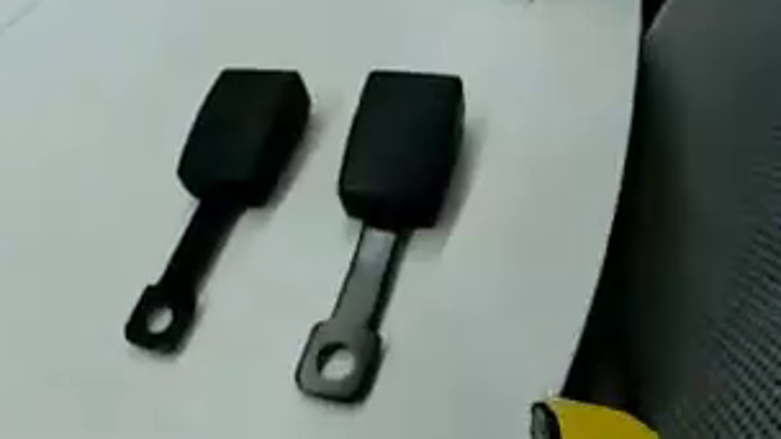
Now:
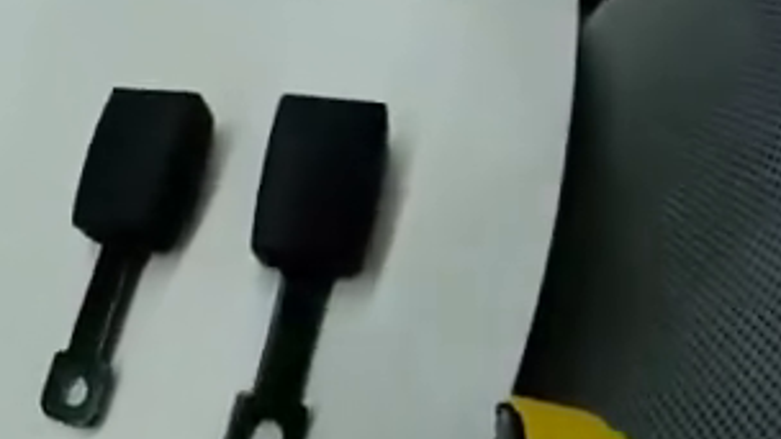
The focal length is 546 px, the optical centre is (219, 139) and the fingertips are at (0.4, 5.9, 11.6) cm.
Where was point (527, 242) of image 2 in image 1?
[591, 216]
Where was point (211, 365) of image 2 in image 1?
[291, 300]
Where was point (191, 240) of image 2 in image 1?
[283, 197]
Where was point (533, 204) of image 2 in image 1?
[596, 181]
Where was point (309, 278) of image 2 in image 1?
[389, 228]
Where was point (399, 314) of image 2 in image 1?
[470, 270]
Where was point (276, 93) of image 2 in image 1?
[365, 70]
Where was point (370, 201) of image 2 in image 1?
[447, 163]
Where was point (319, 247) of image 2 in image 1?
[398, 195]
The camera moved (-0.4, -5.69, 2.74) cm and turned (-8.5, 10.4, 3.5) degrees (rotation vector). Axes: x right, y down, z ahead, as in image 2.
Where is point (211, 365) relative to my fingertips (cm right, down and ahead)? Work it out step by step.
Match in image 1: (291, 300)
Lens distortion: small
With the camera's turn undone = (291, 300) rotated by (8.5, -10.4, -3.5) degrees = (198, 212)
Parallax in y = 212 - 365 = -153 px
Pixels from centre = 212 - 139 = 73 px
Depth = (focal length * move down - pixels from centre * move ahead) / parallax = (546 * (-5.69) - 73 * 2.74) / (-153) = (-3106.74 - 200.02) / (-153) = -3306.76 / (-153) = 21.6 cm
Right of the camera ≈ -0.3 cm
Down from the camera ≈ 9.5 cm
Offset = (right, down, depth) - fingertips = (-0.3, 9.5, 21.6) - (0.4, 5.9, 11.6) = (-0.7, 3.6, 10.0) cm
Between the fingers? no
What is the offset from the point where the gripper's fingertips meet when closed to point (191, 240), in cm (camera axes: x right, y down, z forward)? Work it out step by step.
Match in image 1: (283, 197)
Lens distortion: small
With the camera's turn undone = (283, 197) rotated by (8.5, -10.4, -3.5) degrees = (184, 115)
Parallax in y = 115 - 240 = -125 px
Pixels from centre = 115 - 139 = -24 px
Depth = (focal length * move down - pixels from centre * move ahead) / parallax = (546 * (-5.69) - (-24) * 2.74) / (-125) = (-3106.74 - (-65.76)) / (-125) = -3040.98 / (-125) = 24.3 cm
Right of the camera = (x - centre x) * depth / focal length = (191 - 219) * 24.3 / 546 = -1.2 cm
Down from the camera = (y - centre y) * depth / focal length = (240 - 139) * 24.3 / 546 = 4.5 cm
Offset = (right, down, depth) - fingertips = (-1.2, 4.5, 24.3) - (0.4, 5.9, 11.6) = (-1.6, -1.4, 12.7) cm
Between the fingers? no
